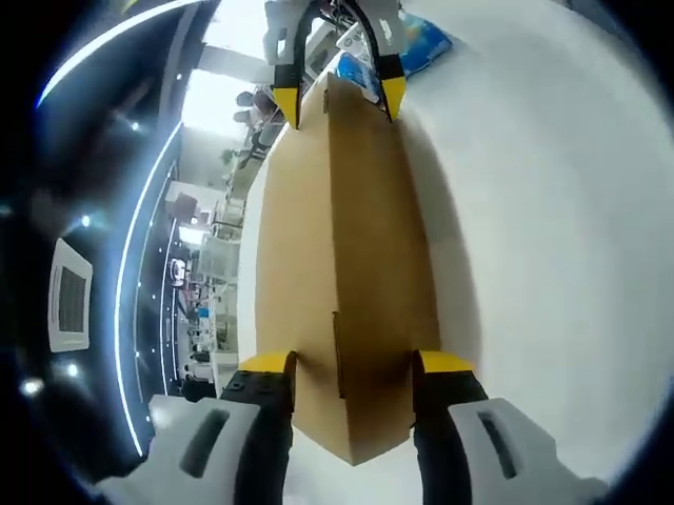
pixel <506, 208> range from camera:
12.5 cm.
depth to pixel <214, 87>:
255.3 cm.
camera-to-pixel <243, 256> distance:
72.6 cm.
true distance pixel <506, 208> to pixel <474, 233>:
3.1 cm.
